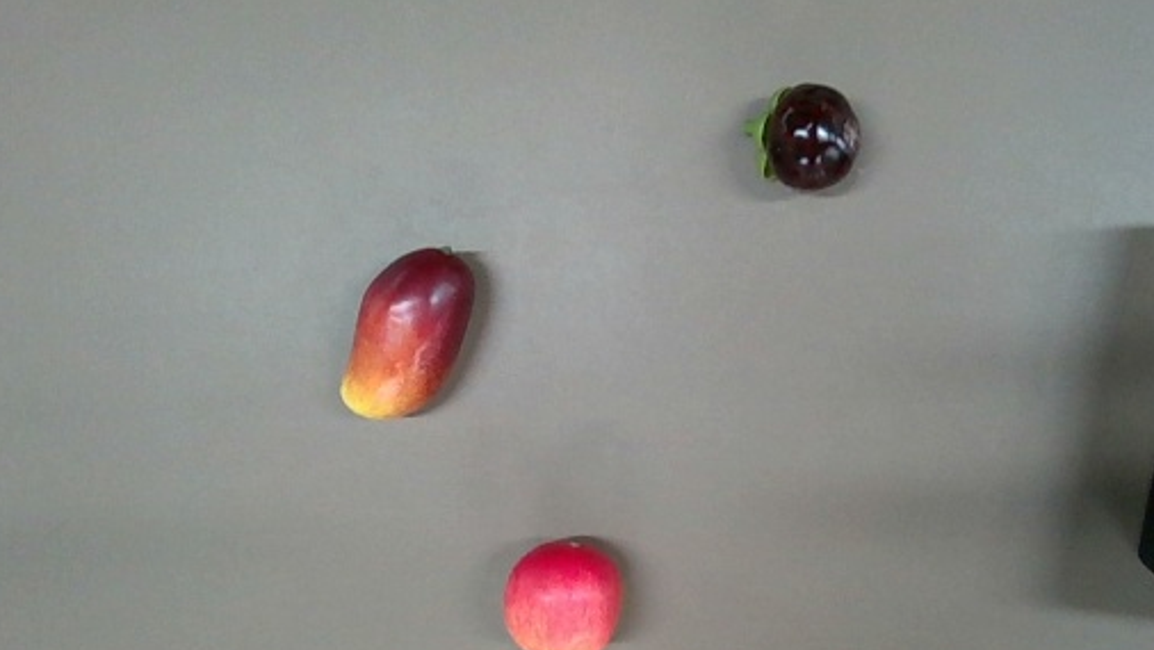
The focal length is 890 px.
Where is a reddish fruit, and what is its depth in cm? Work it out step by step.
Position in the image: (420, 297)
Edge pixels: (388, 416), (430, 250)
Apparent size = √((430 − 388)² + (416 − 250)²) = 171 px
True size ≈ 11.0 cm
Distance = focal length × true size ÷ apparent size = 890 × 11.0 ÷ 171 = 57.3 cm
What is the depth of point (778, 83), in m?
0.558
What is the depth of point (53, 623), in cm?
66.5
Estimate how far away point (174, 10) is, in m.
0.587
